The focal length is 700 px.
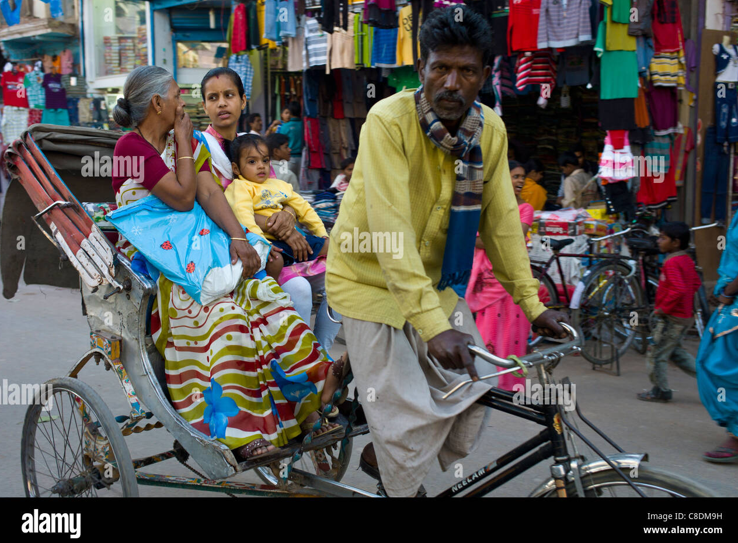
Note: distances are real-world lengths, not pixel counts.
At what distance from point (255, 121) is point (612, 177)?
197 inches

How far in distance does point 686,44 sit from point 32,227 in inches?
250

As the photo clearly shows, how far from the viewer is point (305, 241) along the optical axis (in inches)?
127

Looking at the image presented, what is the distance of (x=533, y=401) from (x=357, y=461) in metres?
2.06

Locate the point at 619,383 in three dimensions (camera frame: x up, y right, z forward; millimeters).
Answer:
(-889, 1998, 5543)

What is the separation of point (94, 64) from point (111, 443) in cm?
1278

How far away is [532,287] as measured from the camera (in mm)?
2353

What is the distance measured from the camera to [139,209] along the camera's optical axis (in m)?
2.77

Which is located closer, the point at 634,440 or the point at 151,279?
the point at 151,279

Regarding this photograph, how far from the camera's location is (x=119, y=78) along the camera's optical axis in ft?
43.0

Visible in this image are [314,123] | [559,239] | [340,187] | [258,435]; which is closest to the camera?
[258,435]

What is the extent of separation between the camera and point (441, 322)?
201cm

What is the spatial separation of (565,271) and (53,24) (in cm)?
1192

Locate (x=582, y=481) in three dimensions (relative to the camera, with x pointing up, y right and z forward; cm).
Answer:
(-61, 62, 202)

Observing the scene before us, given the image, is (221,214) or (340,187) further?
(340,187)

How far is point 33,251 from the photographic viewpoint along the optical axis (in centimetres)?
327

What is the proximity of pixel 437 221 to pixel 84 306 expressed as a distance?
1.69 metres

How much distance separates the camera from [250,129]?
32.2 feet

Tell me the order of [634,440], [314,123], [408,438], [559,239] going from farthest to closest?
[314,123] > [559,239] > [634,440] > [408,438]

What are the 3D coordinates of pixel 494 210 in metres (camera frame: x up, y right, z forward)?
(0.21, 0.43, 2.39)

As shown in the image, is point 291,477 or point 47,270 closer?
point 291,477

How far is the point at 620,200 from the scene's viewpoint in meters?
6.92

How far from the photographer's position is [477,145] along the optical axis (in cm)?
219
